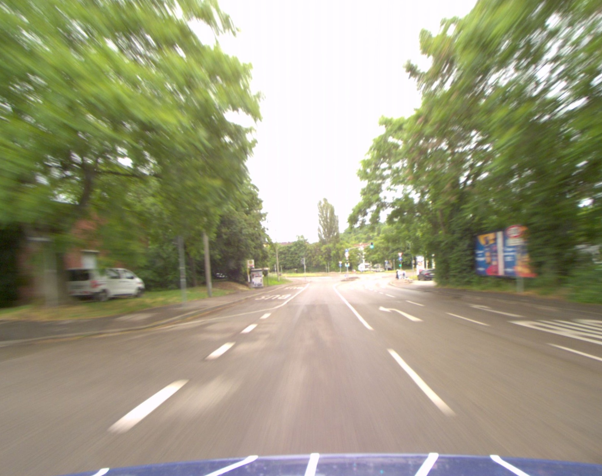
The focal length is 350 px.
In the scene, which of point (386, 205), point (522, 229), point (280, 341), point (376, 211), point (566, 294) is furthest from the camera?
point (376, 211)

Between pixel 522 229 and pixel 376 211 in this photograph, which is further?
pixel 376 211

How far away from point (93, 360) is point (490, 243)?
21.3 metres

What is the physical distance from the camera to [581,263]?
14.4m

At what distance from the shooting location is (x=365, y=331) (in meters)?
9.68

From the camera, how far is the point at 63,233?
488 inches

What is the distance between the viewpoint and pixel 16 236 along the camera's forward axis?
52.3ft

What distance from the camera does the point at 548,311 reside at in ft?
37.6

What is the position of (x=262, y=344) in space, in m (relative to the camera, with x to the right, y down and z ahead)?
(-0.90, 2.56, 8.20)

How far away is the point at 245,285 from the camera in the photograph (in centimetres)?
4187

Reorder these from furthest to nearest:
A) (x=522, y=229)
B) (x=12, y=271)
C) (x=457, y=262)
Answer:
1. (x=457, y=262)
2. (x=12, y=271)
3. (x=522, y=229)

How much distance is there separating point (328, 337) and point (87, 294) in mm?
14844

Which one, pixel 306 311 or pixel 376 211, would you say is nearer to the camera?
pixel 306 311

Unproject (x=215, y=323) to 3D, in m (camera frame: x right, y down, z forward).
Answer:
(-2.90, 2.98, 12.03)

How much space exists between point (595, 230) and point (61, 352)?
61.4ft

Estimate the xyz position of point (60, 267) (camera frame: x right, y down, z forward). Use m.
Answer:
(-8.86, 1.14, 13.39)

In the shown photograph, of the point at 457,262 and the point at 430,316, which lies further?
the point at 457,262

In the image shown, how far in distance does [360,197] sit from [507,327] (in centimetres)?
2189

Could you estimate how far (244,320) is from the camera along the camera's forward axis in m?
12.6

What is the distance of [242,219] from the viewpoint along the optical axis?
3439 cm

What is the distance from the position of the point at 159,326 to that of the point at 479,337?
983 centimetres

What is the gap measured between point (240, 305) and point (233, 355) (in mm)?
12970

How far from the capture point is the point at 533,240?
15.0 m
